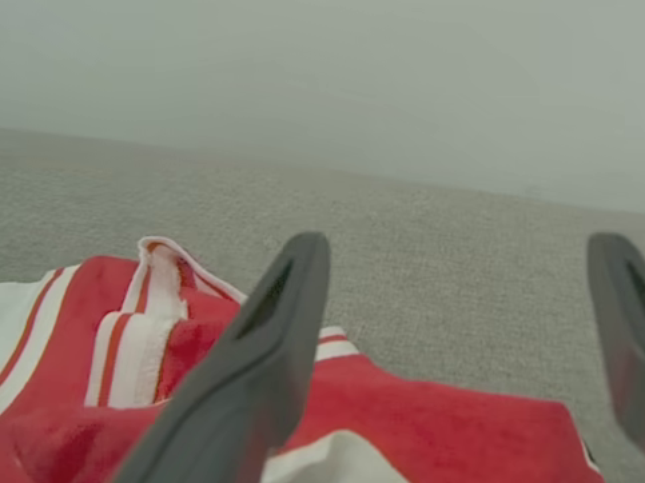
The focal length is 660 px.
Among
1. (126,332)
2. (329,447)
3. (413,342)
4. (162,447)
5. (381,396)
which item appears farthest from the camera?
(413,342)

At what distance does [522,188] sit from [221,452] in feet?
1.877

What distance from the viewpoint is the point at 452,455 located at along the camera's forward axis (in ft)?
0.530

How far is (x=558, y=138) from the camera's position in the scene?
56.9 cm

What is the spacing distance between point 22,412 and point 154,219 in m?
0.153

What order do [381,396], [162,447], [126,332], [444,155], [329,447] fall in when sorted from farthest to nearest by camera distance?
[444,155] → [126,332] → [381,396] → [329,447] → [162,447]

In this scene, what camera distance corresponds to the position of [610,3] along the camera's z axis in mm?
496

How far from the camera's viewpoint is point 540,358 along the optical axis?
0.882 ft

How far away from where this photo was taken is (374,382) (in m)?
0.186

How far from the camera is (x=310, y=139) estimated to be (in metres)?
0.647

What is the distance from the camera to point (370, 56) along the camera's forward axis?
1.917ft

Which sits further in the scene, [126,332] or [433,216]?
[433,216]

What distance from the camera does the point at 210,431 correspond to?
79 mm

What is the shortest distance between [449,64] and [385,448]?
1.519 feet

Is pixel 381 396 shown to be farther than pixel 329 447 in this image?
Yes

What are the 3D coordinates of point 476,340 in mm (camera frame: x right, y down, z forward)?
(67, 43, 279)

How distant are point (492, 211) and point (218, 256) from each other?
0.165m

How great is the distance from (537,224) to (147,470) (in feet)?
1.107

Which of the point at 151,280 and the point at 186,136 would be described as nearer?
the point at 151,280

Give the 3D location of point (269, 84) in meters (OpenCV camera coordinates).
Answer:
(-0.048, -0.149, 0.629)

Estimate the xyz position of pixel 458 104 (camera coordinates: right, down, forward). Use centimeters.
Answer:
(12.4, -12.6, 58.1)

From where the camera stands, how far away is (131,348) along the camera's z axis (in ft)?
0.703

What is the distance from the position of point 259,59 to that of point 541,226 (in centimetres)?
34.6
